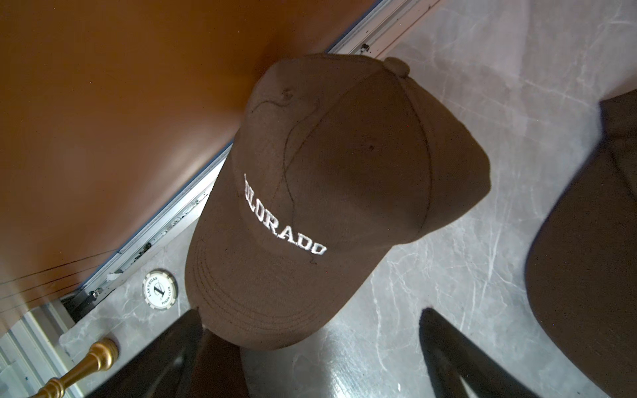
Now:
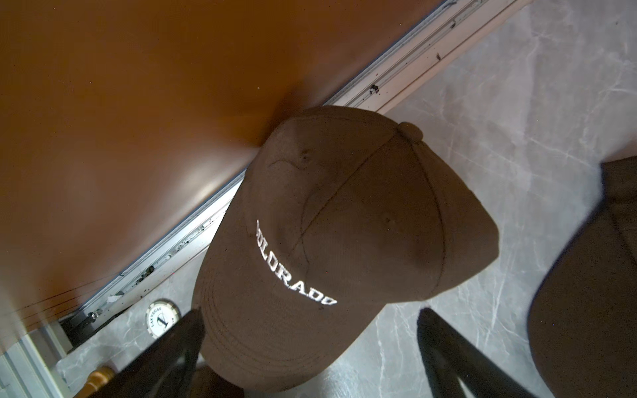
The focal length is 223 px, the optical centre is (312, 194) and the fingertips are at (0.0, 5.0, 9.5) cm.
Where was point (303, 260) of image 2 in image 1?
[288, 199]
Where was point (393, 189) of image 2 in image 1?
[378, 119]
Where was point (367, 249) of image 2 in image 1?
[352, 180]
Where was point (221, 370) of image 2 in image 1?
[216, 328]
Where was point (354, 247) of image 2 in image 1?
[339, 180]
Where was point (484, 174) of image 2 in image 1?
[478, 121]
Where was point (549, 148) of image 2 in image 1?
[546, 89]
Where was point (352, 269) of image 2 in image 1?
[338, 204]
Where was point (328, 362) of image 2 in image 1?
[324, 320]
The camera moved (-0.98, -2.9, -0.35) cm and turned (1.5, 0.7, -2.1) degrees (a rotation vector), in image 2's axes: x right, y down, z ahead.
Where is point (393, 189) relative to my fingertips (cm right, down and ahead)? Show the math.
Match in image 1: (378, 119)
Lens distortion: small
With the camera's turn undone = (378, 119) rotated by (-1.5, -0.7, 2.1) degrees = (377, 128)
Disparity in y = 128 - 189 = -61 px
Pixels from centre = 128 - 194 = -66 px
Depth = (focal length × move down - pixels from centre × move ahead) / disparity = (223 × (-2.9) - (-66) × (-0.35)) / (-61) = (-646.7 - 23.1) / (-61) = -669.8 / (-61) = 11.0 cm
Right of the camera = (x - centre x) × depth / focal length = (393 - 312) × 11.0 / 223 = 4.0 cm
Down from the camera = (y - centre y) × depth / focal length = (189 - 194) × 11.0 / 223 = -0.2 cm
Offset = (right, down, depth) - fingertips = (4.0, -0.2, 11.0) - (0.0, 5.0, 9.5) = (4.0, -5.2, 1.5) cm
Is that point where the fingertips would close? no
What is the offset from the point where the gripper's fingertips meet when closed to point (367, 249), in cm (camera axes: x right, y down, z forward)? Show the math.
Match in image 1: (352, 180)
Lens distortion: small
With the camera's turn undone = (352, 180) rotated by (-1.5, -0.7, 2.1) degrees = (350, 187)
Disparity in y = 187 - 249 = -62 px
Pixels from centre = 187 - 194 = -7 px
Depth = (focal length × move down - pixels from centre × move ahead) / disparity = (223 × (-2.9) - (-7) × (-0.35)) / (-62) = (-646.7 - 2.45) / (-62) = -649.15 / (-62) = 10.5 cm
Right of the camera ≈ 2.6 cm
Down from the camera ≈ 2.4 cm
Offset = (right, down, depth) - fingertips = (2.6, 2.4, 10.5) - (0.0, 5.0, 9.5) = (2.6, -2.6, 1.0) cm
Is that point where the fingertips would close? no
